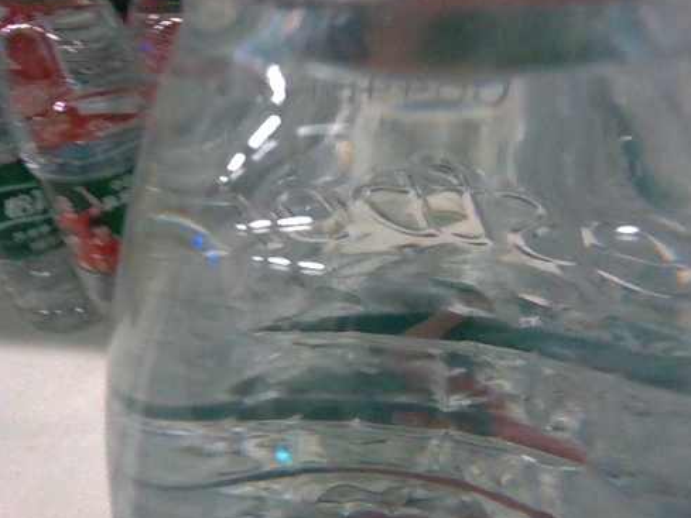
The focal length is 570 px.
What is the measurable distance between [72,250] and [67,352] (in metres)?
0.082

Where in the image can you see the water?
(428,347)

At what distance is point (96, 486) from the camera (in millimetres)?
253

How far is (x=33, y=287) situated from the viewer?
0.308 metres

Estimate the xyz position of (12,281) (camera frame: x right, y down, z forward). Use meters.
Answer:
(-0.185, 0.013, 0.306)

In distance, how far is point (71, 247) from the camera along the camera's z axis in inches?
10.64

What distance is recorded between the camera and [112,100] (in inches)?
9.09

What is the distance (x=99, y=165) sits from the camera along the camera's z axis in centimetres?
24.0

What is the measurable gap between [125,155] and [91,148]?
14mm

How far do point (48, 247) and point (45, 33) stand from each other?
120 millimetres

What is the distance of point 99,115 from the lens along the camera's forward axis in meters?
0.231

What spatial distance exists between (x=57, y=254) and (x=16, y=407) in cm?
8.5

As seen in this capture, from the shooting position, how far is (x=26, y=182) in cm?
27.2

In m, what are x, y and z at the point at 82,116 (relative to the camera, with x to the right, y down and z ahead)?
(-0.107, -0.058, 0.229)

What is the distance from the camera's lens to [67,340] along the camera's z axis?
12.94 inches
